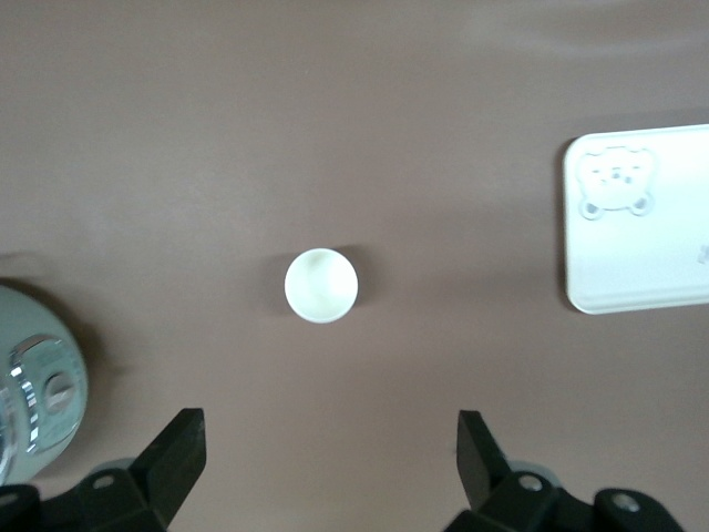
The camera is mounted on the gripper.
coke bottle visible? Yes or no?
No

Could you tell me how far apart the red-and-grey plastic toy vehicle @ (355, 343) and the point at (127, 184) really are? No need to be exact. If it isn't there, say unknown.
unknown

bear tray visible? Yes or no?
Yes

